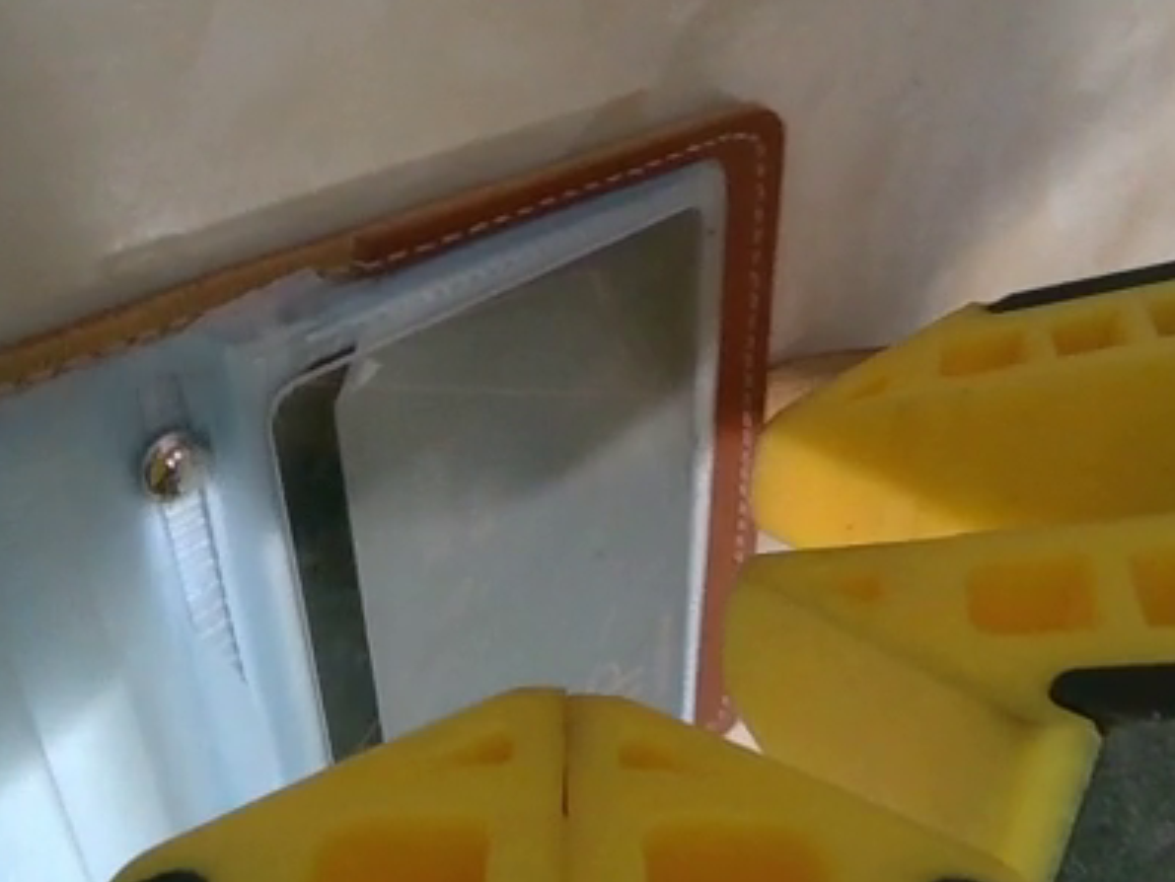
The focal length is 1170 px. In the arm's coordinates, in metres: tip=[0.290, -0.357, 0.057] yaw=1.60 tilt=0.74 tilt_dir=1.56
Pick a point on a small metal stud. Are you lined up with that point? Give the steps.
Small metal stud: at (173, 466)
Going straight down, the gripper lands at: (315, 534)
Offset right in the picture ≈ -0.013 m
Offset up in the picture ≈ 0.013 m
Picture right, in the arm's axes = (cos(yaw), sin(yaw)) = (cos(1.60), sin(1.60)) = (-0.029, 1.000)
Picture up, in the arm's axes = (-sin(yaw), cos(yaw)) = (-1.000, -0.029)
Move = offset right · picture right + offset up · picture up = -0.013 · (-0.029, 1.000) + 0.013 · (-1.000, -0.029) = (-0.013, -0.013) m
New position = tip + move = (0.290, -0.357) + (-0.013, -0.013) = (0.277, -0.370) m
Distance to move = √((-0.013)² + (-0.013)²) = 0.018 m
Lined up (within 0.02 m)? 0.018 < 0.02, so yes
